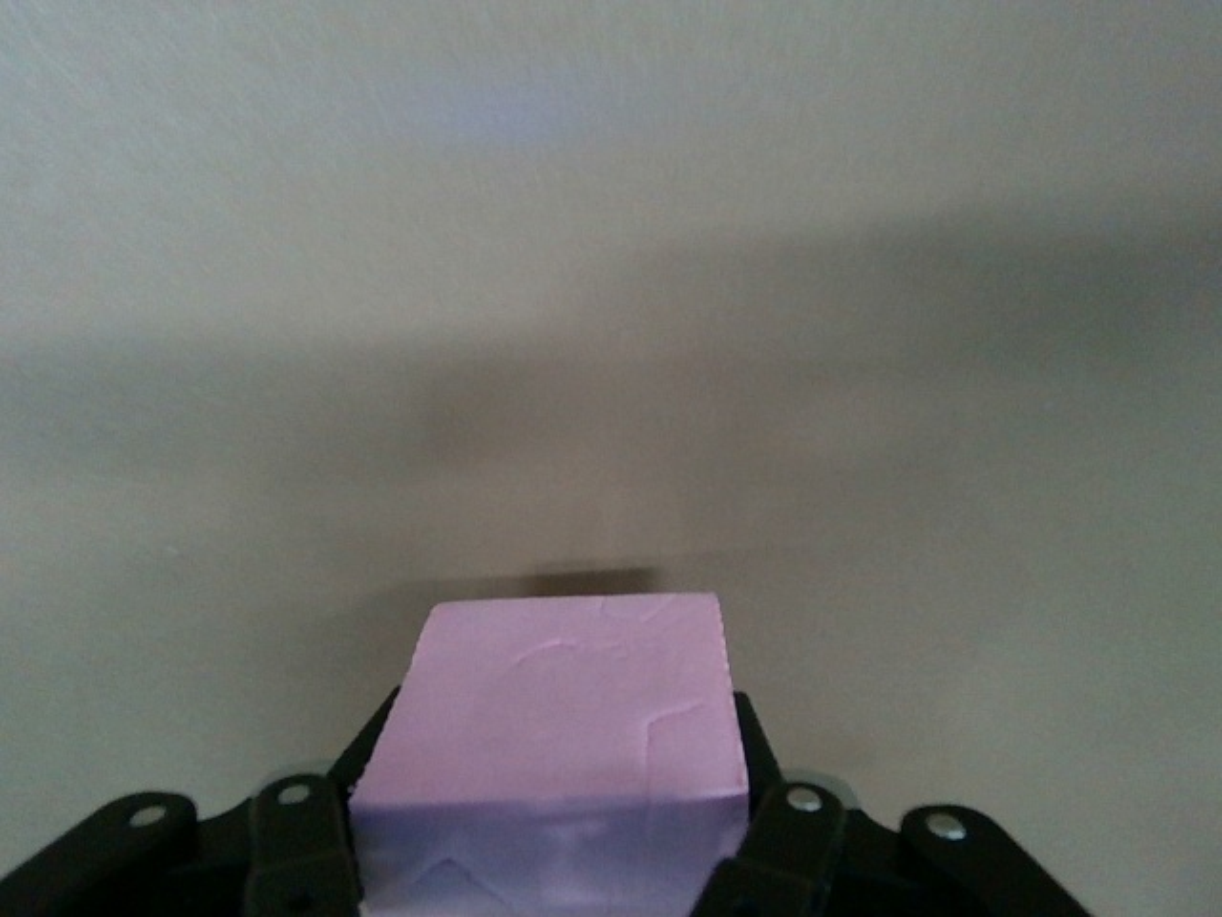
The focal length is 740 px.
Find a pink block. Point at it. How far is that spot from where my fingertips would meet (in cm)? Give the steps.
Where the fingertips would meet: at (570, 746), depth ≈ 16.4 cm
Pink block: at (558, 772), depth ≈ 11.8 cm
Ahead = object depth - fingertip depth = 11.8 - 16.4 = -4.6 cm
Right of the fingertips ≈ 0.1 cm
Down from the fingertips ≈ -1.3 cm
Total distance = √(ahead² + right² + down²) = √((-4.6)² + 0.1² + (-1.3)²) = 4.8 cm
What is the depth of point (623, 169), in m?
0.157
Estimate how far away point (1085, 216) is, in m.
0.169
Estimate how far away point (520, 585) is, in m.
0.193
